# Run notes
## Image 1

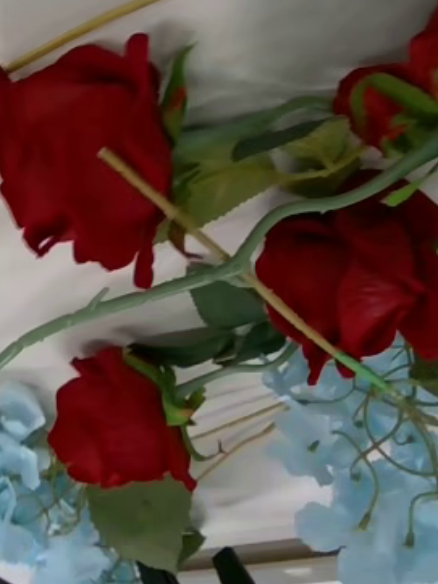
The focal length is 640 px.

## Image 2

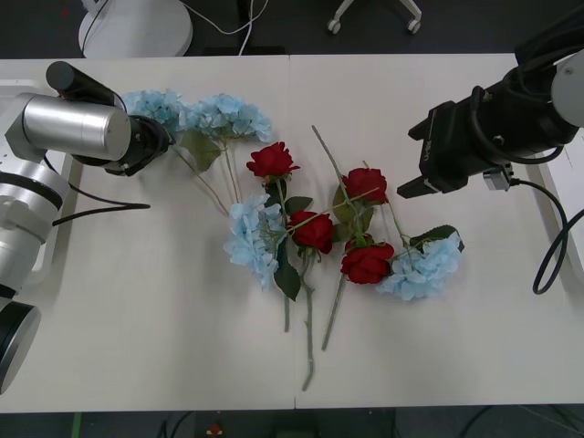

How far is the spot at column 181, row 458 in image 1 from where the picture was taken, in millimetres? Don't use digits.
Three hundred forty-one millimetres.
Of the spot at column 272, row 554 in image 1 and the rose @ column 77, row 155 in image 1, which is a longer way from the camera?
The spot at column 272, row 554 in image 1.
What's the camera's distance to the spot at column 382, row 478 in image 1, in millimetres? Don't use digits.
Three hundred twenty-nine millimetres.
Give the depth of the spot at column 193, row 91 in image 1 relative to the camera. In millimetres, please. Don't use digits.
Two hundred forty-two millimetres.
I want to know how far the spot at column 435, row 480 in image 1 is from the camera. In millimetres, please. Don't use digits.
Three hundred twenty millimetres.
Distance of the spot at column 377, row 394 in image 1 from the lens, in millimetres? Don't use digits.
Three hundred thirty millimetres.
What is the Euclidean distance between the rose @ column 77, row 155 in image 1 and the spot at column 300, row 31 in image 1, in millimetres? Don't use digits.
Ninety-five millimetres.
